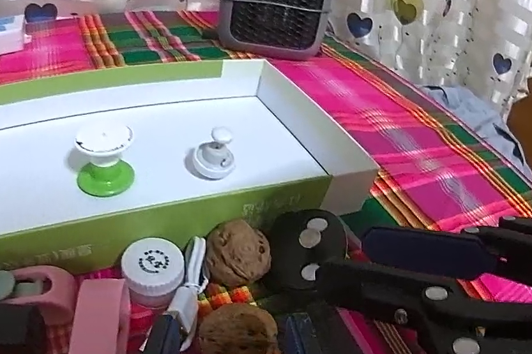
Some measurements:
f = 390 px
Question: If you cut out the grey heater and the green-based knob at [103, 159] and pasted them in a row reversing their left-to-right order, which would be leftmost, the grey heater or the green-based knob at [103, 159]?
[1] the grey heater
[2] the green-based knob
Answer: [1]

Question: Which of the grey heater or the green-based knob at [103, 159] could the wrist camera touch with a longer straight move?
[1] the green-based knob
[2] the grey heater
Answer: [2]

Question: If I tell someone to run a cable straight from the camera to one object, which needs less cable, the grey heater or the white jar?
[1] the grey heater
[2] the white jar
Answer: [2]

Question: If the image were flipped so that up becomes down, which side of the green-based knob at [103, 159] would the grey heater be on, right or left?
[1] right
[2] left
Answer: [1]

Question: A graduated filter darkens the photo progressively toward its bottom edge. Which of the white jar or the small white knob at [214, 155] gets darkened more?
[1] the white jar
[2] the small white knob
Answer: [1]

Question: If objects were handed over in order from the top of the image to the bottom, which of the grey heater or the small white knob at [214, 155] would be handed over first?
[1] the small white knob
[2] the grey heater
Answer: [2]

